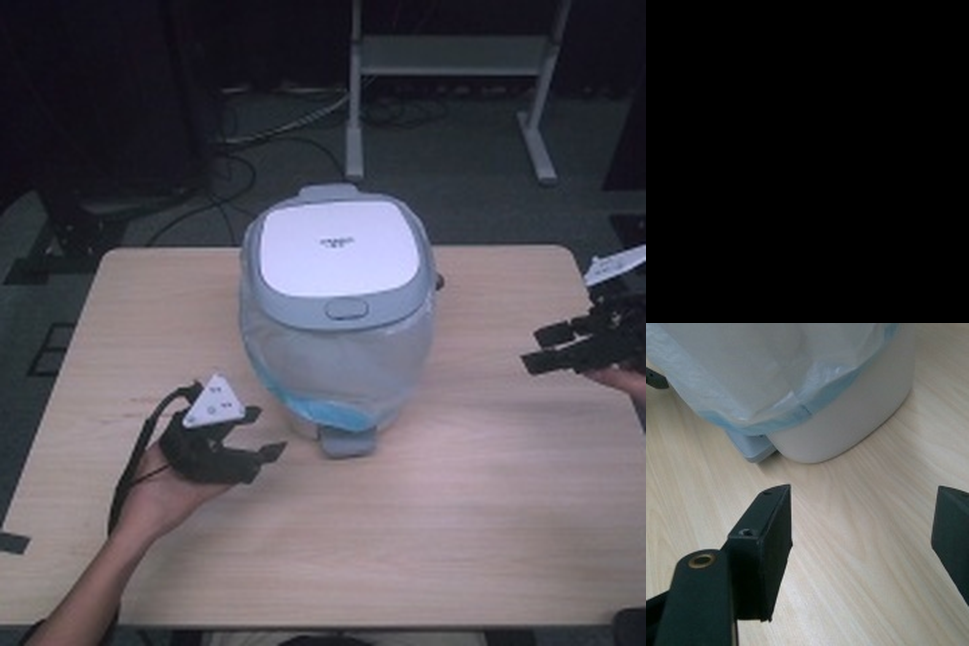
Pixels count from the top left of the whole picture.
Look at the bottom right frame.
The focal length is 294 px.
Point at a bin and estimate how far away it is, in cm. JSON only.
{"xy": [845, 411], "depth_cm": 25.8}
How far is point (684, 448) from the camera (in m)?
0.36
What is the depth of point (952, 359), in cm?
33.1
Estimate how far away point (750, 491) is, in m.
0.31
